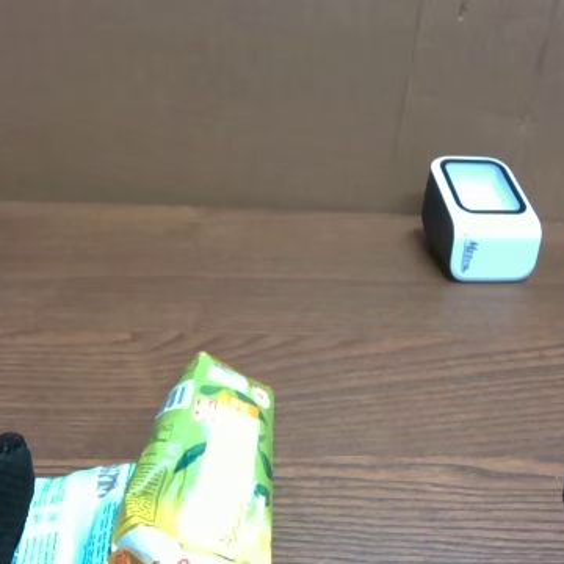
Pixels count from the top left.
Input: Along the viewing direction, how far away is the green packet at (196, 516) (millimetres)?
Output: 222 millimetres.
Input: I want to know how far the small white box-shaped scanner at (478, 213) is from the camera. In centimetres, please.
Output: 48.3 centimetres.
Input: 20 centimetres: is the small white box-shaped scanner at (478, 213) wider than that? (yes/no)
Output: No.
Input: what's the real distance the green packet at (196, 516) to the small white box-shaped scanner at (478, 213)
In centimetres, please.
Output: 38.1 centimetres.
